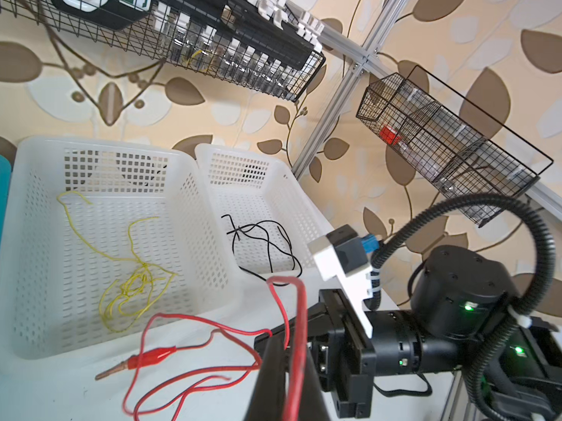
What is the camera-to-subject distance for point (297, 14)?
1.110ft

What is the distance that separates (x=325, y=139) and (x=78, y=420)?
819 millimetres

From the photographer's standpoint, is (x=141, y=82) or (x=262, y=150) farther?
(x=262, y=150)

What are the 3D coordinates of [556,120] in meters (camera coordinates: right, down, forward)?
(0.540, -0.164, 0.479)

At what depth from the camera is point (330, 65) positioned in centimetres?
68.1

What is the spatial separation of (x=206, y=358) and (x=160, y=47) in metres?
0.41

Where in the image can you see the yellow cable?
(132, 287)

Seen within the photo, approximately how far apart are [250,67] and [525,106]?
22.27 inches

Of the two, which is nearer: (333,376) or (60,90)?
(333,376)

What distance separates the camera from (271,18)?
12.37 inches

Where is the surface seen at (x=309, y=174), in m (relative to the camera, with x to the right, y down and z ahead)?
(0.106, -0.125, 0.939)

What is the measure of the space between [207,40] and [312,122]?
552mm

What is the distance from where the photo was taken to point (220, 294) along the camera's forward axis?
41.3cm

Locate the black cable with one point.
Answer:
(262,236)

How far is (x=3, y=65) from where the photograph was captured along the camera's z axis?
334mm

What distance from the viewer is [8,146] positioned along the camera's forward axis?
0.40 metres

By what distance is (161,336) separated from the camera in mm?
306

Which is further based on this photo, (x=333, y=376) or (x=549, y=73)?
(x=549, y=73)

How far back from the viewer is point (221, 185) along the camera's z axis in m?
0.67
